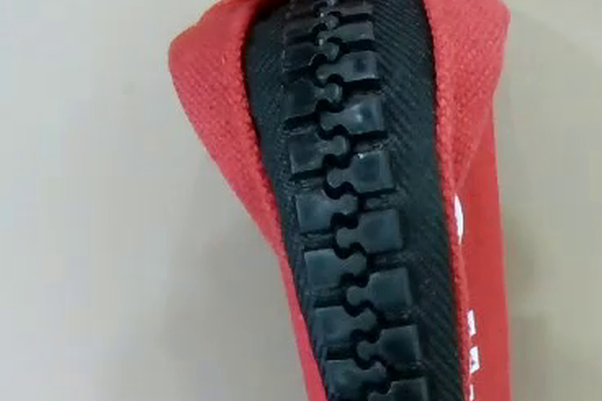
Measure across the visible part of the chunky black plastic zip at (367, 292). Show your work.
Physical size ≈ 1.7 cm
Edges: (303, 308), (429, 277)
Size in the image = √((429 − 303)² + (308 − 277)²) = 130 px
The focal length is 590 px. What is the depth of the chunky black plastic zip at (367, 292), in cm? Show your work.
Depth = focal length × physical size ÷ size in the image = 590 × 1.7 ÷ 130 = 7.7 cm
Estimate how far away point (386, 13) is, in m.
0.080
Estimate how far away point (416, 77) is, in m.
0.076
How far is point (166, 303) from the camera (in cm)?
19.3
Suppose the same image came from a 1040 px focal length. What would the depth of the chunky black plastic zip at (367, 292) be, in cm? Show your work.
Depth = focal length × physical size ÷ size in the image = 1040 × 1.7 ÷ 130 = 13.6 cm
